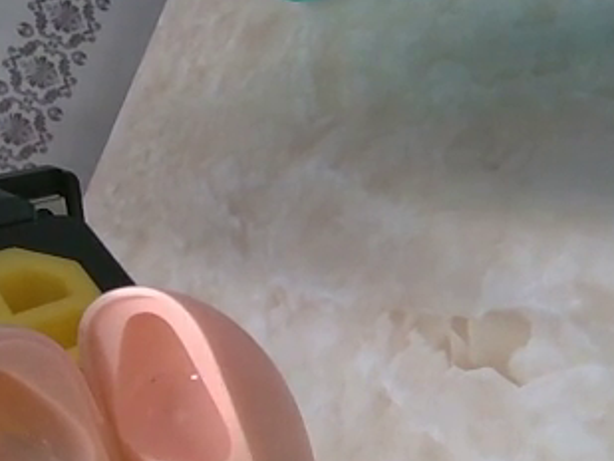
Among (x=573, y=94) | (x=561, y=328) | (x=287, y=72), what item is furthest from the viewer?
(x=287, y=72)

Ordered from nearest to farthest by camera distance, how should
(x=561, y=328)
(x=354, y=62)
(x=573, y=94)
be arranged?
(x=561, y=328) → (x=573, y=94) → (x=354, y=62)

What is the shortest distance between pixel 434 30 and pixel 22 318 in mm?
320

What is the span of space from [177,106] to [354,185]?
27.1 cm

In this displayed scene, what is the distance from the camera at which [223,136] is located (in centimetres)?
54.5

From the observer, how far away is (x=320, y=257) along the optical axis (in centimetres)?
40.5

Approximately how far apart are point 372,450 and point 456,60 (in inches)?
7.34

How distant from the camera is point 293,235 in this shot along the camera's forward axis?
0.432 metres

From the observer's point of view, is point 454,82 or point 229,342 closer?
point 229,342

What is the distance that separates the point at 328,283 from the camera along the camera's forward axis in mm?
391

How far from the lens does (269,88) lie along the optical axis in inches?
20.34

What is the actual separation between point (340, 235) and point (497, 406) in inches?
5.44

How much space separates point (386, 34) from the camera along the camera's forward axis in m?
0.433

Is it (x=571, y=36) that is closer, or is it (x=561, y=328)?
(x=561, y=328)

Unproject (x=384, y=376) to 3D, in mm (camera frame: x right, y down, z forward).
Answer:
(33, 63, 337)

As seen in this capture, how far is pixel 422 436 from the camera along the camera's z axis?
0.308 m

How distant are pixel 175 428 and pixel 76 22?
2.400ft

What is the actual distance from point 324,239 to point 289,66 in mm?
149

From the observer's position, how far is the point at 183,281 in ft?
1.673

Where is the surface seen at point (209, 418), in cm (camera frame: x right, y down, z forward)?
(-1.2, 2.2, 9.2)

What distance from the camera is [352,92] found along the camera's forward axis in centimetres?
43.9

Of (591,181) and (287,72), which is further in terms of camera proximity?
(287,72)

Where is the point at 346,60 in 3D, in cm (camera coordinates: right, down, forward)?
(2.3, -9.8, 45.4)
